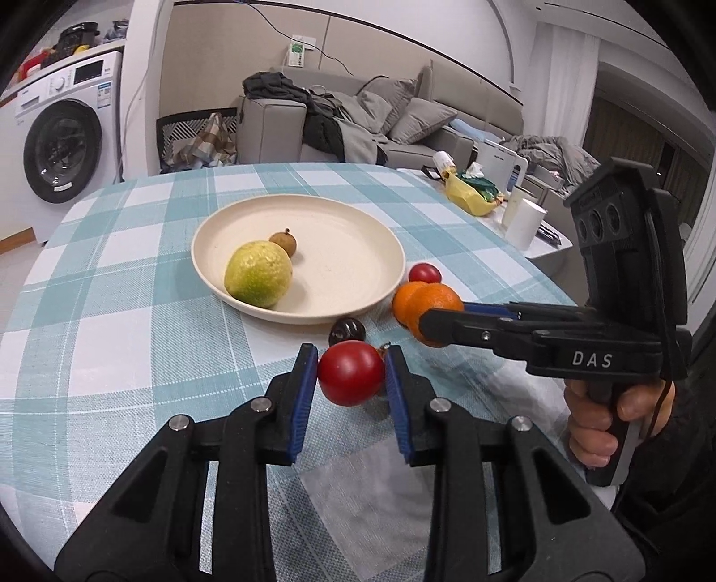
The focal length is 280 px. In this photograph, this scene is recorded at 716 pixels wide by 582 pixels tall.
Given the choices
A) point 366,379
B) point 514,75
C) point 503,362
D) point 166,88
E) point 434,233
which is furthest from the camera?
point 514,75

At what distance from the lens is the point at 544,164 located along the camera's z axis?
63.65 inches

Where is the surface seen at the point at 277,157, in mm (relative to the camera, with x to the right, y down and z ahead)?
(-301, -515, 1046)

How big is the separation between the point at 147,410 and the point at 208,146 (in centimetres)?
159.9

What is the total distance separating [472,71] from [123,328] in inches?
115.89

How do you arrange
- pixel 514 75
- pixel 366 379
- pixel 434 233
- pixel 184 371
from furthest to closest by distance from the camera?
pixel 514 75
pixel 434 233
pixel 184 371
pixel 366 379

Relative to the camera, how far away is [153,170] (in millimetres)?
1093

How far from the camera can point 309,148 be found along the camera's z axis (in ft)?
3.56

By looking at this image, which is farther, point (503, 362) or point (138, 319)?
point (503, 362)

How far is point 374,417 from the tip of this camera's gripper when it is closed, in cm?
5.7

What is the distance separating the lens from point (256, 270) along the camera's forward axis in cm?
17.4

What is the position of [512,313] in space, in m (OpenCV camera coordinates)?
(0.115, 0.023, 0.169)

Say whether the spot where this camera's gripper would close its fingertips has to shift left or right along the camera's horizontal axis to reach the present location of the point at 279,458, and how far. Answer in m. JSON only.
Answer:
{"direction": "left", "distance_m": 0.020}

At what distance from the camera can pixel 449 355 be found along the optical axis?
0.673ft

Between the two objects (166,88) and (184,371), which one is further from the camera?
(166,88)

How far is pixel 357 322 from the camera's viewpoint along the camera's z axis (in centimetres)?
18.4

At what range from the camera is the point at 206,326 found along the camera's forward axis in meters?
0.18

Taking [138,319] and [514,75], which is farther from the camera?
[514,75]

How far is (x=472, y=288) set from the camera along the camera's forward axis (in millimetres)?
284

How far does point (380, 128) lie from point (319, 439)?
1.51m

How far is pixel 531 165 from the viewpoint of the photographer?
1.21m

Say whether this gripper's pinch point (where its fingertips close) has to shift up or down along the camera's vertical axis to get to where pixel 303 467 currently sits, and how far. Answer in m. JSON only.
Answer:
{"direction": "down", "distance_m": 0.066}

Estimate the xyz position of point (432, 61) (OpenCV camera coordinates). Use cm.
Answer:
(66.2, -176.2, 161.2)

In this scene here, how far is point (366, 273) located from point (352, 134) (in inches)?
42.67

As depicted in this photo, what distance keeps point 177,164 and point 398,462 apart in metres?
1.79

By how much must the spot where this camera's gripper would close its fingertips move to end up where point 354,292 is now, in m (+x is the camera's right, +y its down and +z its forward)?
(0.004, -0.025, 0.107)

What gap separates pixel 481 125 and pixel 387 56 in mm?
1225
